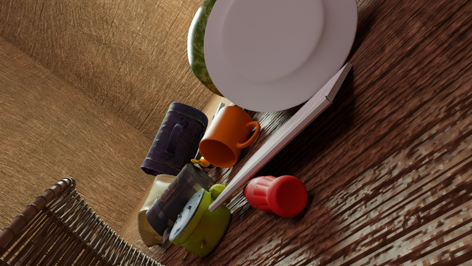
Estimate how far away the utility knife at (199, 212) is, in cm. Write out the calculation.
Opposite edges: (199, 184), (204, 255)
Real span parallel to the image plane ≈ 13.3 cm
Span in pixels = √((204 - 199)² + (255 - 184)²) = 71 px
Focal length ≈ 340 px
Distance from the camera = focal length × real span / span in pixels = 340 × 13.3 / 71 = 63.7 cm
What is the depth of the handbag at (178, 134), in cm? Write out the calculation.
Opposite edges: (189, 105), (155, 176)
Real span parallel to the image plane ≈ 22.4 cm
Span in pixels = √((189 - 155)² + (176 - 105)²) = 79 px
Distance from the camera = focal length × real span / span in pixels = 340 × 22.4 / 79 = 96.4 cm
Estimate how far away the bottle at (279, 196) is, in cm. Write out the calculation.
Opposite edges: (244, 195), (308, 195)
Real span parallel to the image plane ≈ 6.6 cm
Span in pixels = 308 - 244 = 64 px
Distance from the camera = focal length × real span / span in pixels = 340 × 6.6 / 64 = 35.1 cm
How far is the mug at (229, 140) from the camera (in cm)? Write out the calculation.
Opposite edges: (247, 112), (207, 161)
Real span parallel to the image plane ≈ 12.1 cm
Span in pixels = √((247 - 207)² + (161 - 112)²) = 63 px
Distance from the camera = focal length × real span / span in pixels = 340 × 12.1 / 63 = 65.3 cm
